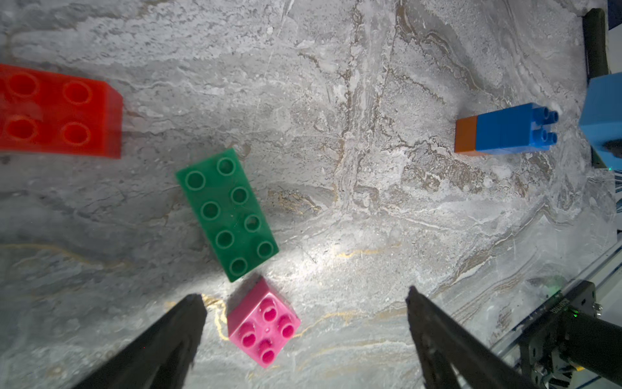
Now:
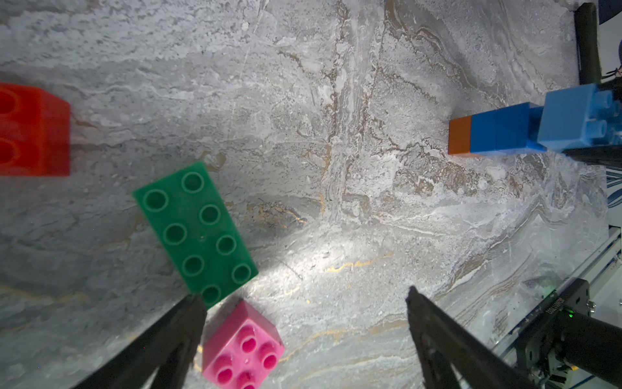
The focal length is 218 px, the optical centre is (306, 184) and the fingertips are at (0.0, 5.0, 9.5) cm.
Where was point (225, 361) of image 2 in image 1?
[249, 328]
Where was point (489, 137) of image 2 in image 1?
[493, 136]
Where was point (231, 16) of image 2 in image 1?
[258, 21]
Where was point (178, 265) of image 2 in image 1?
[211, 238]
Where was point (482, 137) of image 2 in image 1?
[487, 136]
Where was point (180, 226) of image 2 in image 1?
[214, 204]
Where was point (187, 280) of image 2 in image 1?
[219, 252]
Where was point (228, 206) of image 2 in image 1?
[252, 191]
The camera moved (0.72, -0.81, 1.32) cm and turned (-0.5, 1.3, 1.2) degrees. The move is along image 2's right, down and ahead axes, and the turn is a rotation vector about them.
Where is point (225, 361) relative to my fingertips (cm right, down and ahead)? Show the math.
Match in image 1: (249, 328)
Lens distortion: small
Without the rotation = (249, 328) rotated by (0.5, -1.3, -1.2) degrees = (247, 327)
Shift in y = 327 - 361 = -34 px
Pixels from centre = 327 - 184 = 143 px
Depth = (focal length * move down - pixels from centre * move ahead) / shift = (218 * (-0.81) - 143 * 1.32) / (-34) = (-176.58 - 188.76) / (-34) = -365.34 / (-34) = 10.7 cm
Right of the camera ≈ -4.0 cm
Down from the camera ≈ 8.2 cm
From the fingertips = (right, down, depth) - fingertips = (-4.0, 8.2, 10.7) - (0.0, 5.0, 9.5) = (-4.0, 3.2, 1.2) cm
Would the fingertips close on that exact spot? no
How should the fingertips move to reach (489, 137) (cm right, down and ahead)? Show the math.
Match in image 1: (493, 136)
Lens distortion: small
Without the rotation = (493, 136) rotated by (0.5, -1.3, -1.2) degrees = (484, 131)
Shift in y = 131 - 137 = -6 px, too small to triangulate
Depth ≈ 18.0 cm
Right of the camera ≈ 15.2 cm
Down from the camera ≈ -3.6 cm
From the fingertips = (right, down, depth) - fingertips = (15.2, -3.6, 18.0) - (0.0, 5.0, 9.5) = (15.2, -8.6, 8.5) cm
Would the fingertips close on that exact spot? no
